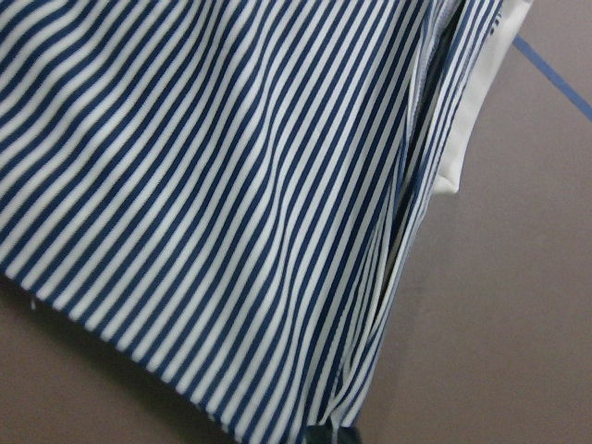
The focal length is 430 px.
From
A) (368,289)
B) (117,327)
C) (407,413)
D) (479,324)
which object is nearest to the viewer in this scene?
(117,327)

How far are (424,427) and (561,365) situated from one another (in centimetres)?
10.0

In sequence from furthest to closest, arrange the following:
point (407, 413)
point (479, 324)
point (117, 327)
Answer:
point (479, 324), point (407, 413), point (117, 327)

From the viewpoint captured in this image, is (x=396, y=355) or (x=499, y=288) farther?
(x=499, y=288)

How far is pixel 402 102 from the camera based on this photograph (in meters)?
0.21

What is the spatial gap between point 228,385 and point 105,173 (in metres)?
0.10

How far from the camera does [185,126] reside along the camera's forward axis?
0.602 feet

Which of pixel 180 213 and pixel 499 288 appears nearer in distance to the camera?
pixel 180 213

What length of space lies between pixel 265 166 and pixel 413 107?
3.19 inches

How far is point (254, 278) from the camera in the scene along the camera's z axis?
0.17m

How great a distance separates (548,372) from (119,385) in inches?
8.79

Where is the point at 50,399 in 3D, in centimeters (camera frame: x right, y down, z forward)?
(-8.8, 6.4, 15.2)

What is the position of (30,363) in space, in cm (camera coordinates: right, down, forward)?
(-9.5, 5.1, 15.2)

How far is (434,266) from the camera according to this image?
0.22 meters

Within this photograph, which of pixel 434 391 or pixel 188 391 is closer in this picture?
pixel 188 391

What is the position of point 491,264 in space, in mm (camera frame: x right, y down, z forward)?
(108, 24, 237)

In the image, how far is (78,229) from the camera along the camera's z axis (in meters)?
0.16

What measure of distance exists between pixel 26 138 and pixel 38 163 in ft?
0.04

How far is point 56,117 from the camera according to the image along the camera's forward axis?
0.545ft

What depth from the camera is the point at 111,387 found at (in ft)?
0.52

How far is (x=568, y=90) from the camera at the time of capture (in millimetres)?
290

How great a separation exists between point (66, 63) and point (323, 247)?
12.9cm

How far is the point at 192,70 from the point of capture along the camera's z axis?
0.19m
